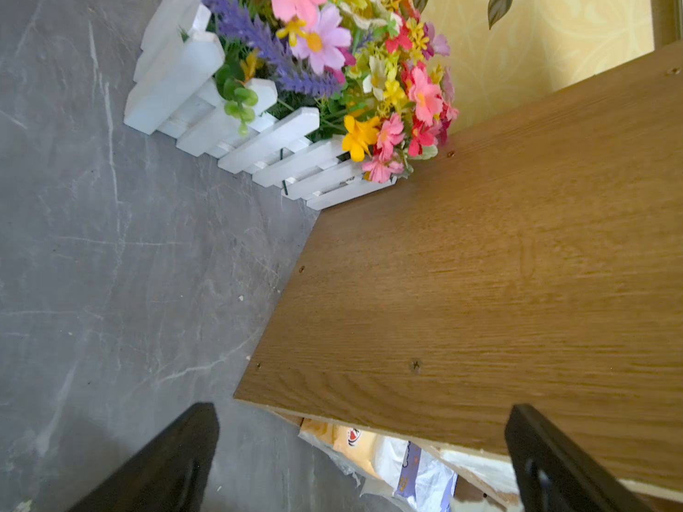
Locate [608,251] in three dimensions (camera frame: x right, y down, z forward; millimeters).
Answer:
(135, -2, 150)

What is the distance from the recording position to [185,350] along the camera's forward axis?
248 millimetres

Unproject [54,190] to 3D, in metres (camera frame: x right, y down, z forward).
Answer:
(-0.180, -0.039, 0.203)

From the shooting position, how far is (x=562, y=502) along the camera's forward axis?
3.04 inches

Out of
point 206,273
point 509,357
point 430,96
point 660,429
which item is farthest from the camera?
point 206,273

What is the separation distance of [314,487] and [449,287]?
0.823ft

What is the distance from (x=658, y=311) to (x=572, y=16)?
45.9cm

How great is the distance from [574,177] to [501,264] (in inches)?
2.83

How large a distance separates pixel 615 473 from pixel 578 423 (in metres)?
0.02

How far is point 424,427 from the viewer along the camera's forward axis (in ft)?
0.52

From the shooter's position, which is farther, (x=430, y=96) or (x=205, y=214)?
(x=205, y=214)

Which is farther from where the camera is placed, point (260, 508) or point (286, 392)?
point (260, 508)

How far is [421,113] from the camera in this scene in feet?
0.64

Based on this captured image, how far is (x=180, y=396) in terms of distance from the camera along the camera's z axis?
9.46 inches

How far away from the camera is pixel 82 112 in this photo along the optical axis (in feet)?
0.72

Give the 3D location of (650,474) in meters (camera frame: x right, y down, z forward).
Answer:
(0.105, 0.069, 0.102)

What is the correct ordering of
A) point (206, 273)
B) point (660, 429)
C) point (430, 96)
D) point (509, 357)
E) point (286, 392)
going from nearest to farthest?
point (660, 429) → point (509, 357) → point (430, 96) → point (286, 392) → point (206, 273)

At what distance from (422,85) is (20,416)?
0.30m

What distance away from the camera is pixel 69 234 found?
205 millimetres

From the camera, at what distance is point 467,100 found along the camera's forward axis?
50.8cm

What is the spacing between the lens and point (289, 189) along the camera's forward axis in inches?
12.97
